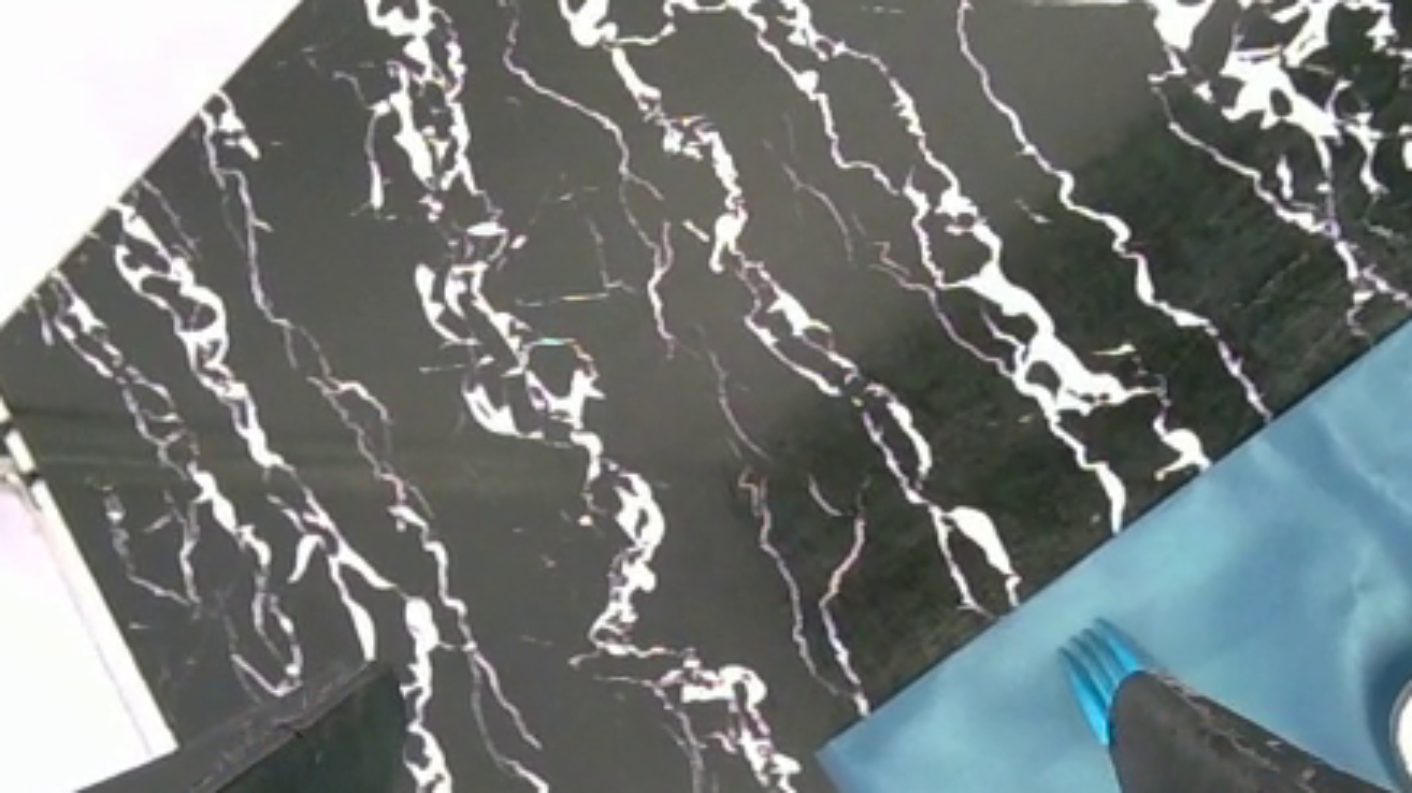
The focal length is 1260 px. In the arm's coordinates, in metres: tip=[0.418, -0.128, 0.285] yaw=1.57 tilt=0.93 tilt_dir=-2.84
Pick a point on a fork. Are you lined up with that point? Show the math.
Fork: pixel (1100, 655)
Where the gripper would land if it went straight down: (1077, 608)
Offset right in the image ≈ 0.008 m
Offset up in the image ≈ -0.015 m
Image right, in the arm's axes = (cos(yaw), sin(yaw)) = (cos(1.57), sin(1.57)) = (0.001, 1.000)
Image up, in the arm's axes = (-sin(yaw), cos(yaw)) = (-1.000, 0.001)
Move = offset right × image right + offset up × image up = 0.008 × (0.001, 1.000) + (-0.015) × (-1.000, 0.001) = (0.015, 0.008) m
New position = tip + move = (0.418, -0.128) + (0.015, 0.008) = (0.433, -0.120) m
Length of the move = √(0.015² + 0.008²) = 0.017 m
Lined up (within 0.02 m)? 0.017 < 0.02, so yes
